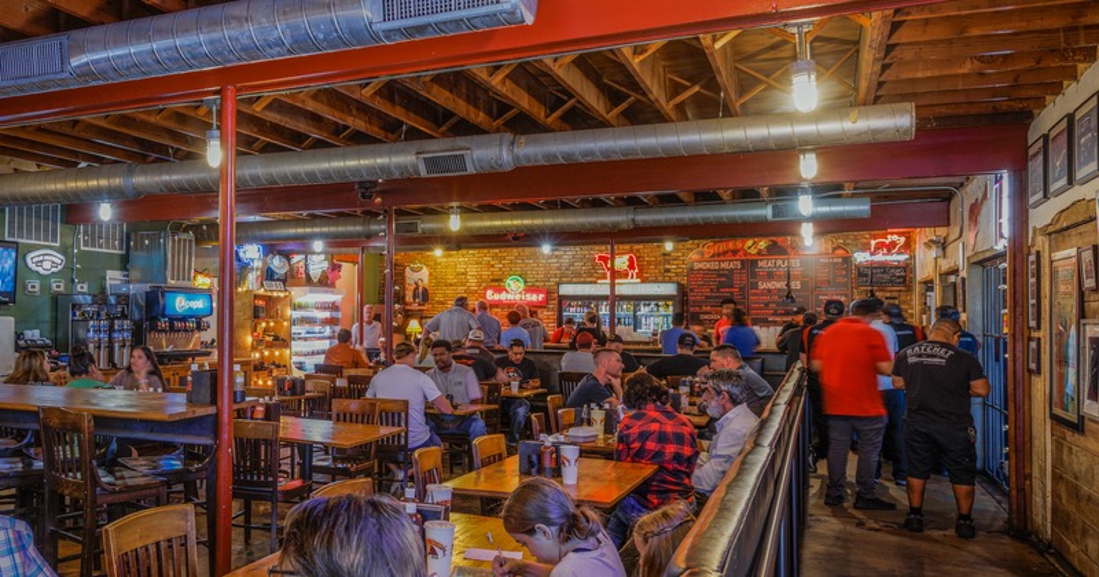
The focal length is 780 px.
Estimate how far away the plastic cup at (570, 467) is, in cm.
391.0
